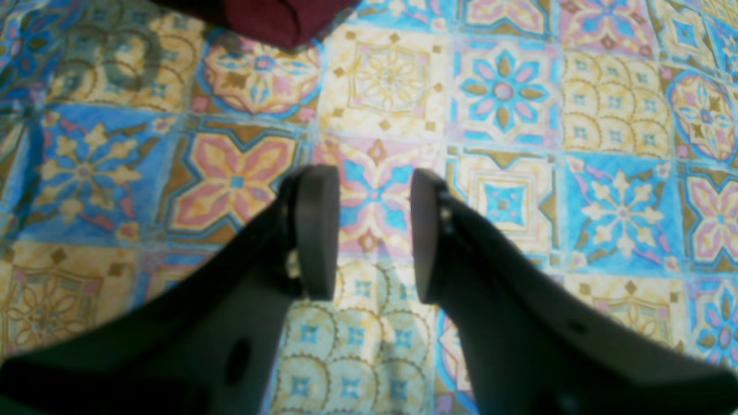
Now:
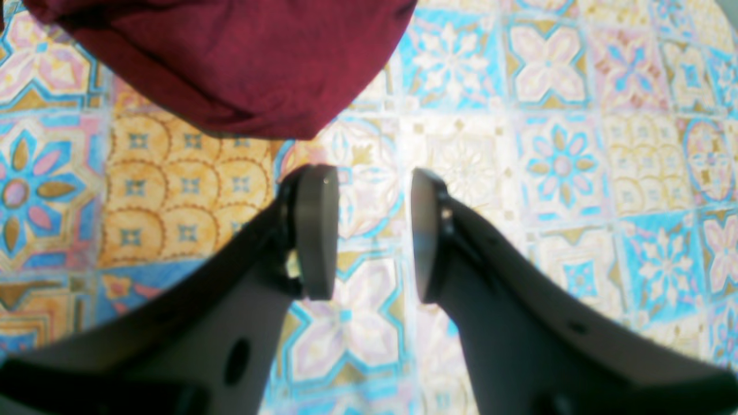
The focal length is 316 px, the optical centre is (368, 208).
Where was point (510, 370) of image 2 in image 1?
on the gripper
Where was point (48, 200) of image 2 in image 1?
hidden
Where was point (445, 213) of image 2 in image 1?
on the gripper
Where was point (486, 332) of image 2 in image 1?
on the gripper
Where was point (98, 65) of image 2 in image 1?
hidden
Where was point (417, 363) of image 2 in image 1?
out of view
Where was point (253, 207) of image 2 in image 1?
[414, 366]
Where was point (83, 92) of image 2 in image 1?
hidden
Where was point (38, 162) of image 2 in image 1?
hidden
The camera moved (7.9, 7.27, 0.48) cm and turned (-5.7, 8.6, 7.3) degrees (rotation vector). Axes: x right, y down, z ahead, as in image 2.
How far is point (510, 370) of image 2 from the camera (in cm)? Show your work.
In image 1: it moves with the camera, so can't triangulate
Estimated depth ≈ 6.5 cm
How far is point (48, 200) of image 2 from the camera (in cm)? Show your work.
In image 1: hidden, so can't triangulate
Estimated depth ≈ 16.9 cm
